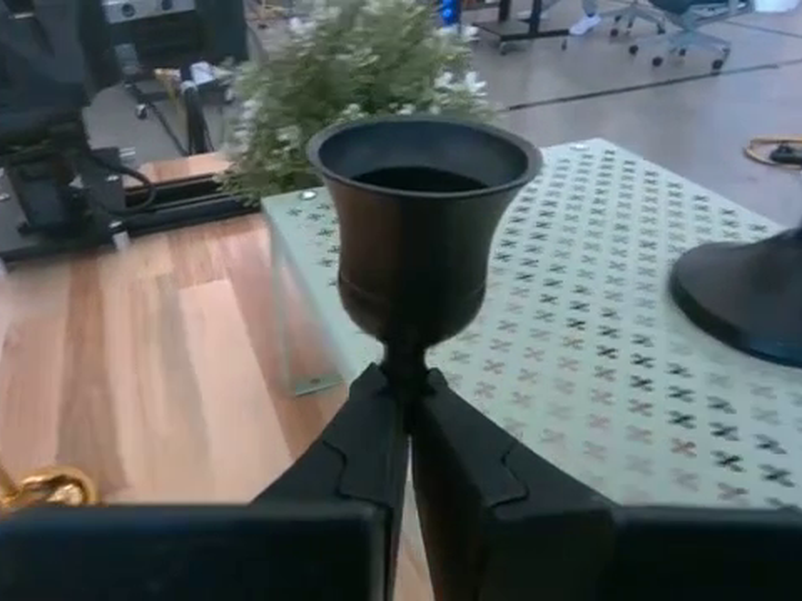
1. How much do I need to move up or down, in my own frame, to center the gripper on the black candle stick holder at column 423, row 217?
a) down by 0.039 m
b) up by 0.039 m
b)
2. Depth estimate for the black candle stick holder at column 423, row 217, please.
a) 0.055 m
b) 0.080 m
c) 0.116 m
d) 0.168 m
b)
